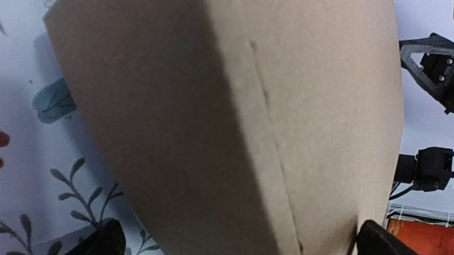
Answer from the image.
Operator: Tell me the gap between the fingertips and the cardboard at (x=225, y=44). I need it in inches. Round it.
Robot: About 3 inches from the cardboard at (x=225, y=44).
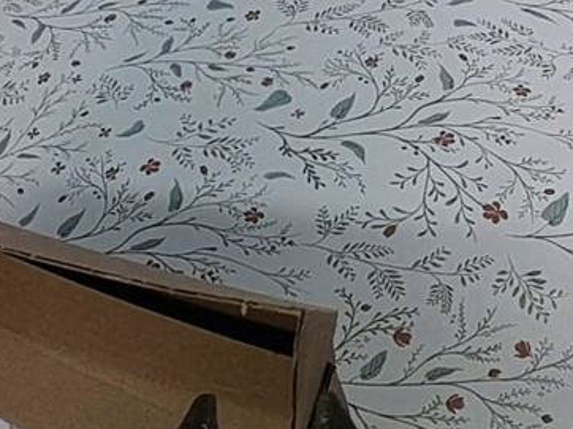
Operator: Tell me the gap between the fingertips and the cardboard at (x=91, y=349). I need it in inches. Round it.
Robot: About 4 inches from the cardboard at (x=91, y=349).
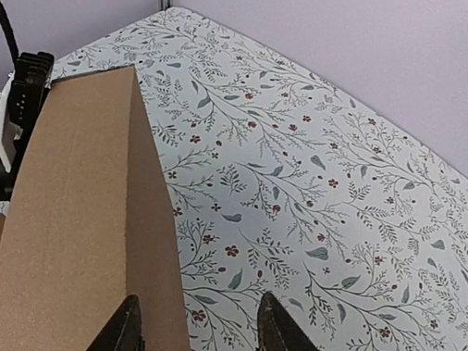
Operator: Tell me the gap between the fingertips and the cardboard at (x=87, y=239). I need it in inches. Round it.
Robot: About 2 inches from the cardboard at (x=87, y=239).
